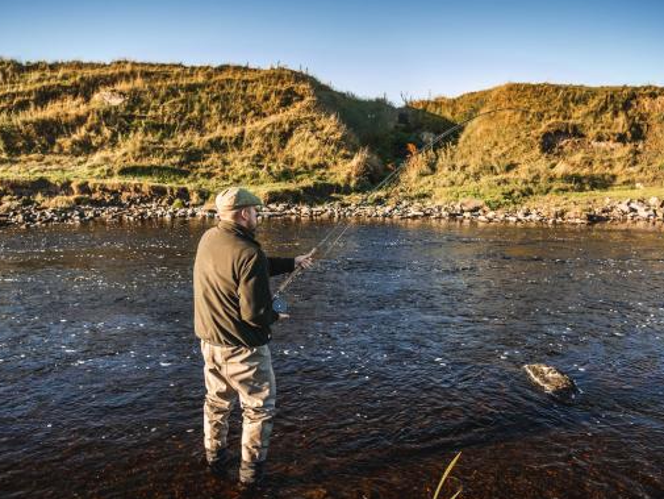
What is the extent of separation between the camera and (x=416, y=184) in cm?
3419

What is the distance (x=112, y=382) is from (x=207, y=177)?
27.2 metres

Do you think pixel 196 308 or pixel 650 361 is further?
pixel 650 361

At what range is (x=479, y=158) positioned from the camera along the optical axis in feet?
122

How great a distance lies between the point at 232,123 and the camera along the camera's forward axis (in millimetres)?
40527

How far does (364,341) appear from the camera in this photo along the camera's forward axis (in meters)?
8.85

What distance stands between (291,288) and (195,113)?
1241 inches

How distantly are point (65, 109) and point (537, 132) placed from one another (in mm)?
34403

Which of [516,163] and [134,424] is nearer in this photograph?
[134,424]

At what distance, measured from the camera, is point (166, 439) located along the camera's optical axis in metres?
5.81

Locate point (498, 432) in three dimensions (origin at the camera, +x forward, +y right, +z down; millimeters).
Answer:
(5857, 1856, 2030)

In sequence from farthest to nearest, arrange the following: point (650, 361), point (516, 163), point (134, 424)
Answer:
1. point (516, 163)
2. point (650, 361)
3. point (134, 424)

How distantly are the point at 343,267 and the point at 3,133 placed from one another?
1241 inches

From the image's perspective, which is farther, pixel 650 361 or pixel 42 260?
pixel 42 260

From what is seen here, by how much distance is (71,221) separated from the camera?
25.1 m

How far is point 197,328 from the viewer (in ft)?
16.3

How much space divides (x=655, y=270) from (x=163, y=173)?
89.9 ft

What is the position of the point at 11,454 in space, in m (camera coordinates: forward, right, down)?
(5.52, -3.24, 2.07)

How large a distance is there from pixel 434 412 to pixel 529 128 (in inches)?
1487

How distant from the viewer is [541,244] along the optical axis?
18.8 m

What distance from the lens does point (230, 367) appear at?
4.83m

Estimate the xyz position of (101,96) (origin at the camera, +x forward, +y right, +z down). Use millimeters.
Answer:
(41412, -17544, -11651)

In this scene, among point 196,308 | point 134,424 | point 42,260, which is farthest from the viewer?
point 42,260
